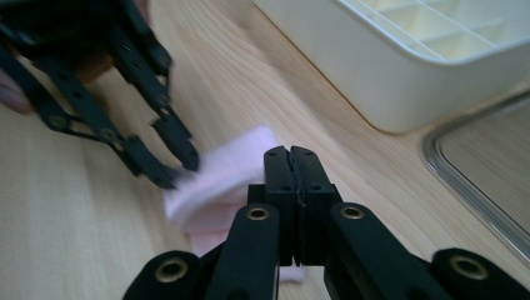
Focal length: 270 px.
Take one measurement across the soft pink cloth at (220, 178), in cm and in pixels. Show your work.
Actual span ≈ 8.3 cm
Edge pixels: (184, 230), (257, 127)
Span in the image = √((257 - 184)² + (230 - 127)²) = 126 px
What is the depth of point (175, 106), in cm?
23.9
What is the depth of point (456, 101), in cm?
22.4
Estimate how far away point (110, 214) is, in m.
0.174
